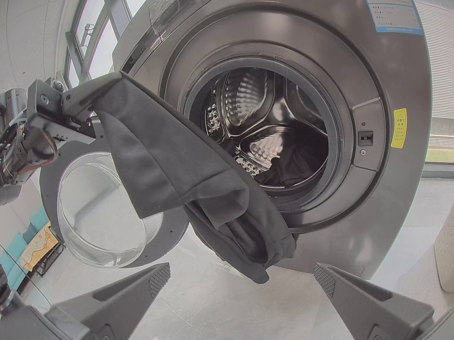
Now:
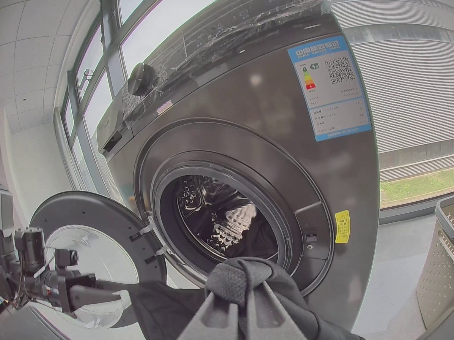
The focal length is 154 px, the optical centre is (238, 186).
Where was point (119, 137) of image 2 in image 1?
[140, 52]
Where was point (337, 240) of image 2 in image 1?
[392, 144]
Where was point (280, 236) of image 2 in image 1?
[333, 135]
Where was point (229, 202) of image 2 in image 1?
[255, 132]
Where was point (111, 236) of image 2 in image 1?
hidden
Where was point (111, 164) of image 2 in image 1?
hidden
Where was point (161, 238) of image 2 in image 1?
hidden
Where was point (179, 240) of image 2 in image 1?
hidden
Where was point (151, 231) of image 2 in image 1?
hidden
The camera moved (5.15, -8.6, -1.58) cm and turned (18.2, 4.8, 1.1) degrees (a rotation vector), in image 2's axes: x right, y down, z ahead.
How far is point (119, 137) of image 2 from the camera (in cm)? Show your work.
In image 1: (140, 52)
Lens distortion: too large to triangulate
Depth ≈ 29.4 cm
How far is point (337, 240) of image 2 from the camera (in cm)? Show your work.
In image 1: (392, 144)
Lens distortion: too large to triangulate
Depth ≈ 19.6 cm
